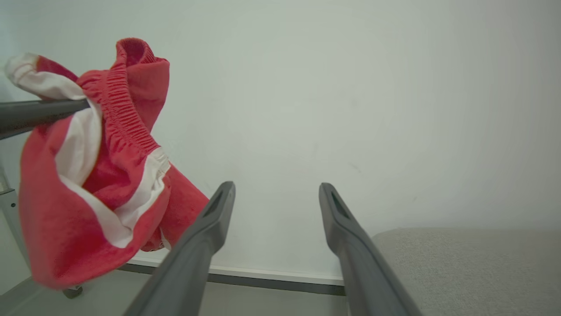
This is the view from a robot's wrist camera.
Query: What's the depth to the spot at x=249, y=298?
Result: Maybe 70.7 cm.
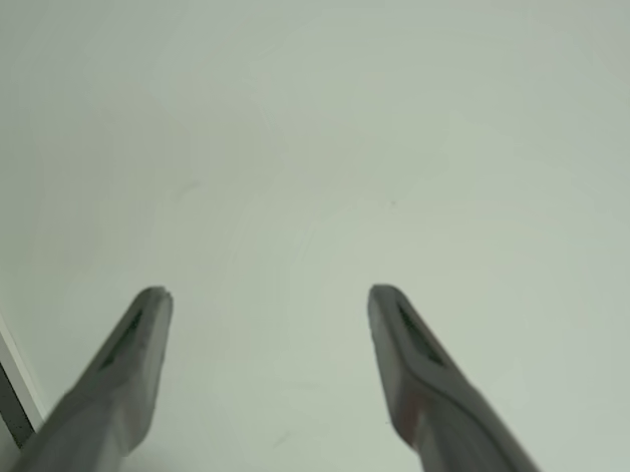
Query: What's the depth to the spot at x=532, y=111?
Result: Maybe 57.1 cm.
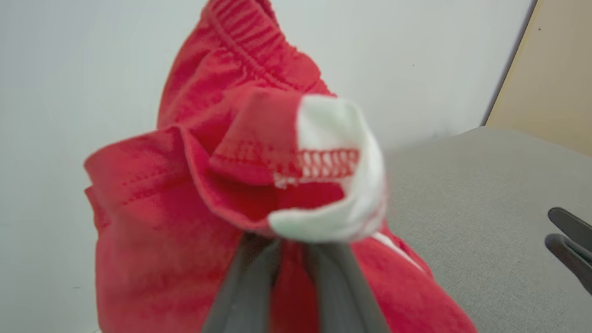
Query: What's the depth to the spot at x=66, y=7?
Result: Maybe 34.5 cm.
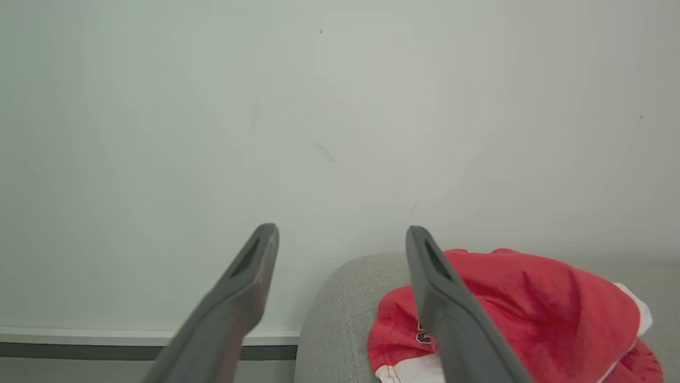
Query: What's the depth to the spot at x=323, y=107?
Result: Maybe 47.8 cm.
